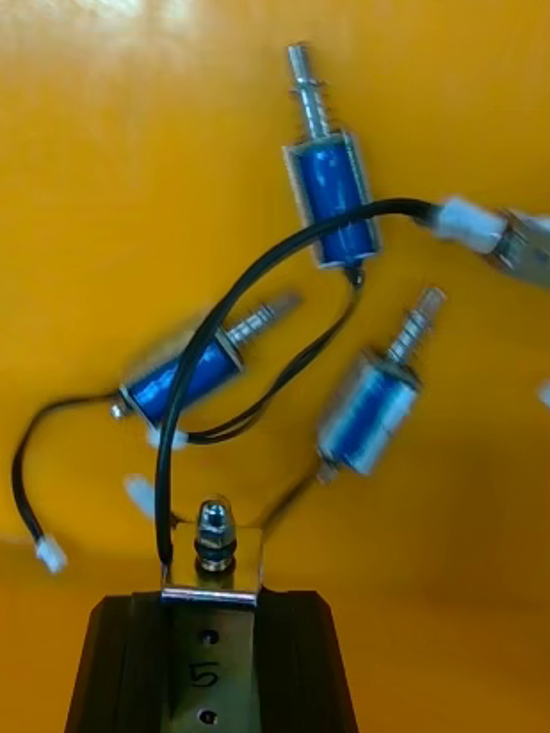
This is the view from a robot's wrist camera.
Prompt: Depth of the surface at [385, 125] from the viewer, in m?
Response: approx. 0.17 meters

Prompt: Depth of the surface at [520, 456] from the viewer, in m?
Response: approx. 0.21 meters

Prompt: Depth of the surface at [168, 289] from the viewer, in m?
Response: approx. 0.18 meters

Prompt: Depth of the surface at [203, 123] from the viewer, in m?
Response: approx. 0.17 meters

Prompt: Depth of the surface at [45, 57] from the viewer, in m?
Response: approx. 0.16 meters

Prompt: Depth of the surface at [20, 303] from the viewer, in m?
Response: approx. 0.18 meters

